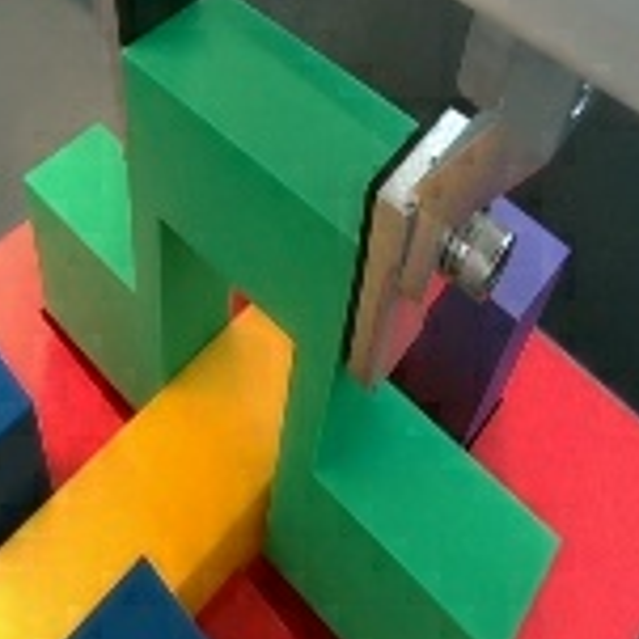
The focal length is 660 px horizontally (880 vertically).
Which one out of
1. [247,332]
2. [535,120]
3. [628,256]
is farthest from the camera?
[628,256]

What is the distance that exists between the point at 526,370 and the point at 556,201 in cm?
9.4

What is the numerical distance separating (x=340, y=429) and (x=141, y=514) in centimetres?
5.5

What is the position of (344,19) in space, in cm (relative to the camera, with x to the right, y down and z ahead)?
(1.2, -11.9, 36.1)

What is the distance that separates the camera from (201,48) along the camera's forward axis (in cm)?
13.7

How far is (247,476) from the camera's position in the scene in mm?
178

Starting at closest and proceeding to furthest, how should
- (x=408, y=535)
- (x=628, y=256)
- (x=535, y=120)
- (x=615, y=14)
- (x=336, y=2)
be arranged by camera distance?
(x=615, y=14) < (x=535, y=120) < (x=408, y=535) < (x=628, y=256) < (x=336, y=2)

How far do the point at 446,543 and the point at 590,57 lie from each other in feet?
0.316

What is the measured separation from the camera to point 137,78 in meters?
0.133

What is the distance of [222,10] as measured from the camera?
0.474 feet

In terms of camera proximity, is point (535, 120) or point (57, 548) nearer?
point (535, 120)

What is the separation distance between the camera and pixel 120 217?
0.604 ft

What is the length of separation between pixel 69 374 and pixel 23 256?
48 mm

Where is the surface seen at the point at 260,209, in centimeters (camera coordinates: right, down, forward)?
(-1.1, -1.5, 12.5)

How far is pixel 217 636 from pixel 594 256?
0.220 m

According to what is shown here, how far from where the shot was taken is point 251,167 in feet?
0.399

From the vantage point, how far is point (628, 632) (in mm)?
206

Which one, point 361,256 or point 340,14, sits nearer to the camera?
point 361,256

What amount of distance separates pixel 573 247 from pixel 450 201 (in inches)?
9.35

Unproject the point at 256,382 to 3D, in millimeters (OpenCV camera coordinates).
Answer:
(-19, 14, 194)

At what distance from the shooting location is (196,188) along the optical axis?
0.444ft

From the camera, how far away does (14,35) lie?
0.391 meters

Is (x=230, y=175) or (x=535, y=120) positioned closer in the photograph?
(x=535, y=120)
